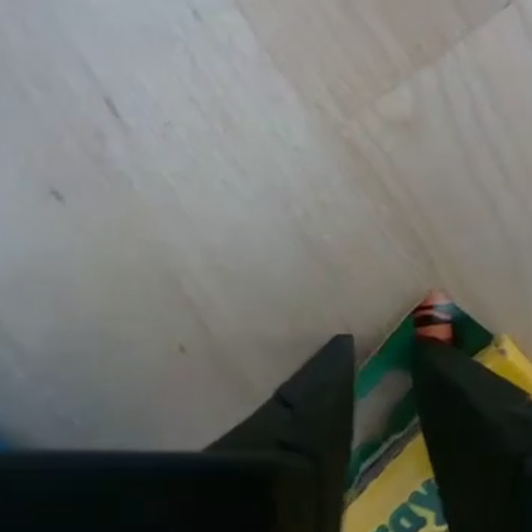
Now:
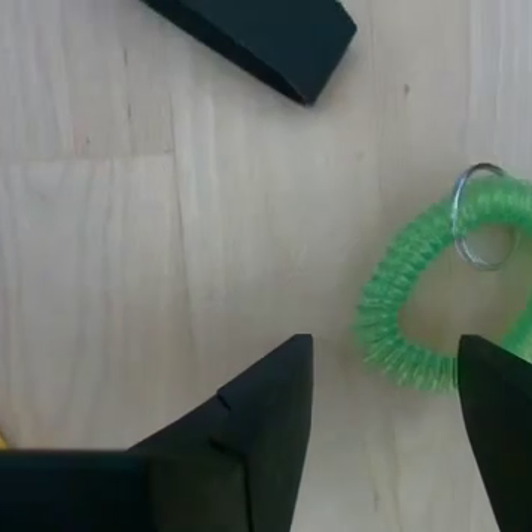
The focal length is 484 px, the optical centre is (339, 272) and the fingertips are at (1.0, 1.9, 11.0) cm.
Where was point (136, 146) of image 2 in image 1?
[470, 19]
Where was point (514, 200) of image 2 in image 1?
out of view
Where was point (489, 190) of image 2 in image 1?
out of view
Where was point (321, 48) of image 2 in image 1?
out of view
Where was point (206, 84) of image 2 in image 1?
out of view
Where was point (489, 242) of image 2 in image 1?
out of view
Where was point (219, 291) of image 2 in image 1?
out of view
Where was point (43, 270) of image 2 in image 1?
[442, 195]
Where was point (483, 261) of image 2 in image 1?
out of view
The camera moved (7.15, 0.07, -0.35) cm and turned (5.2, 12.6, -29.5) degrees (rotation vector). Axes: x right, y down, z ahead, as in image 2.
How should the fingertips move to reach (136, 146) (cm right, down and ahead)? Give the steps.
Same point in image 1: (470, 19)
Lens distortion: small
Corrected for the turn = (470, 19) rotated by (-5.2, -12.6, 29.5) degrees = (449, 145)
Parallax in x = 449 - 136 = 313 px
Pixels from centre = 449 - 339 = 110 px
Depth = (focal length · move right - pixels from centre · move ahead) / parallax = (484 · 7.15 - 110 · (-0.35)) / 313 = (3460.6 - (-38.5)) / 313 = 3499.1 / 313 = 11.2 cm
Right of the camera = (x - centre x) · depth / focal length = (136 - 339) · 11.2 / 484 = -4.7 cm
Down from the camera = (y - centre y) · depth / focal length = (146 - 272) · 11.2 / 484 = -2.9 cm
From the fingertips = (right, down, depth) - fingertips = (-4.7, -2.9, 11.2) - (1.0, 1.9, 11.0) = (-5.7, -4.8, 0.2) cm
Between the fingers? no
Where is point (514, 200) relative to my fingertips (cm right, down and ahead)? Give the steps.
Same point in image 1: out of view, so can't triangulate
Depth by eye ≈ 10.8 cm
Right of the camera = (x - centre x) · depth / focal length = (514 - 339) · 10.8 / 484 = 3.9 cm
Down from the camera = (y - centre y) · depth / focal length = (200 - 272) · 10.8 / 484 = -1.6 cm
From the fingertips = (right, down, depth) - fingertips = (3.9, -1.6, 10.8) - (1.0, 1.9, 11.0) = (2.9, -3.5, -0.2) cm
Between the fingers? no
